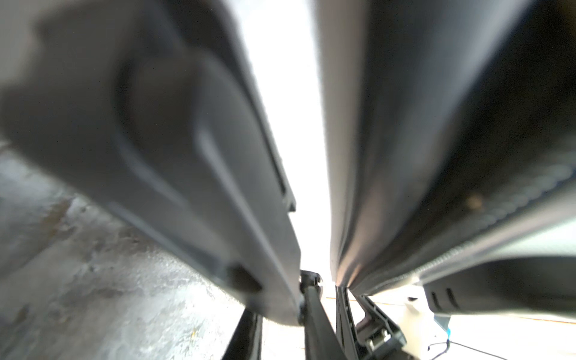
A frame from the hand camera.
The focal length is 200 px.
The extra depth of pixel 141,307 over pixel 62,269 is 3 centimetres.
For pixel 169,266 versus pixel 117,297, the deeper object is pixel 169,266.
Taking depth into account, pixel 62,269 and pixel 161,268 are 4 centimetres apart.
In this image, the depth of pixel 163,337 is roughly 10 centimetres.
From the lens, pixel 179,310 is about 11 centimetres away.
